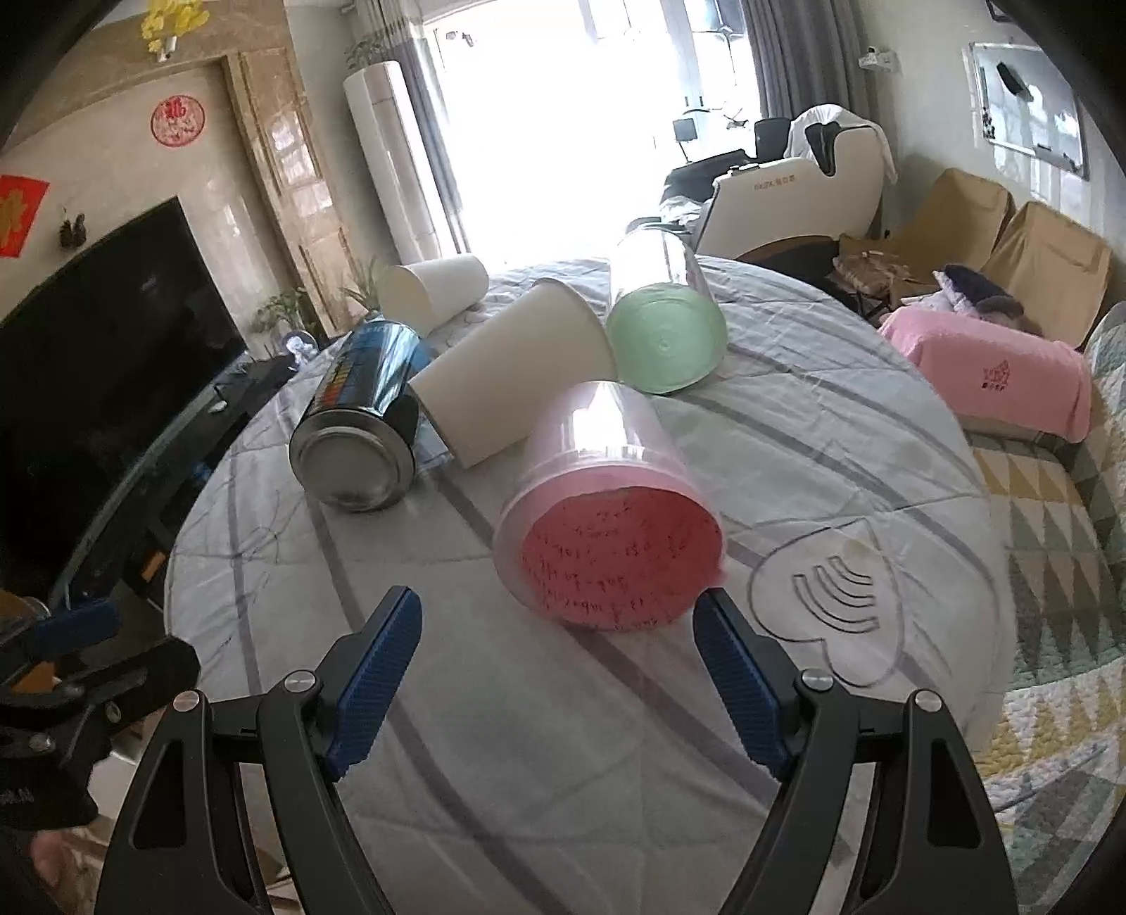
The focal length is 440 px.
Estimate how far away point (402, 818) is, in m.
0.10
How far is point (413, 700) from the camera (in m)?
0.13
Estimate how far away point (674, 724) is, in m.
0.11
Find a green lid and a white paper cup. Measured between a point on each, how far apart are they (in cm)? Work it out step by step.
Green lid: pixel (666, 331), depth ≈ 20.7 cm
White paper cup: pixel (486, 388), depth ≈ 18.8 cm
Gap across the image ≈ 9.4 cm
Depth gap = 20.7 - 18.8 = 1.9 cm
Total distance = sqrt(gap across the image^2 + depth gap^2) = sqrt(9.4^2 + 1.9^2) = 9.6 cm
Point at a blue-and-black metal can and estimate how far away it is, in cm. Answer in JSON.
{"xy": [357, 430], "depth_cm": 17.6}
